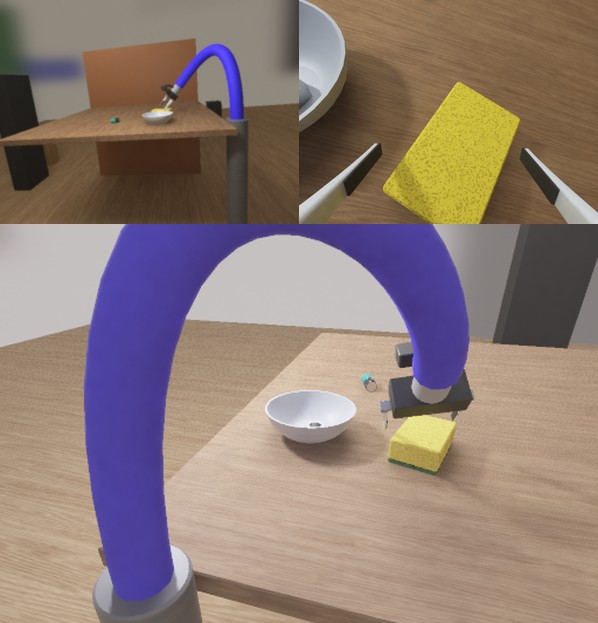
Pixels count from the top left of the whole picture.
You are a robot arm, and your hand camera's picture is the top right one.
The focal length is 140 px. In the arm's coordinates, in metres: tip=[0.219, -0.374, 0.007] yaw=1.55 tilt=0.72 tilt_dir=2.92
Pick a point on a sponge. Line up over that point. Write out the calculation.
Sponge: at (455, 160)
Where the gripper would land if lowered vertically: (447, 152)
Offset right in the picture: about 0.007 m
Offset up in the picture: about -0.006 m
Picture right, in the arm's axes = (cos(yaw), sin(yaw)) = (cos(1.55), sin(1.55)) = (0.021, 1.000)
Picture up, in the arm's axes = (-sin(yaw), cos(yaw)) = (-1.000, 0.021)
Move = offset right * picture right + offset up * picture up = 0.007 * (0.021, 1.000) + (-0.006) * (-1.000, 0.021) = (0.006, 0.007) m
Goal = tip + move = (0.219, -0.374) + (0.006, 0.007) = (0.225, -0.367) m
Distance to move = sqrt(0.006^2 + 0.007^2) = 0.009 m
Lined up before the move (within 0.02 m)? 0.009 < 0.02, so yes
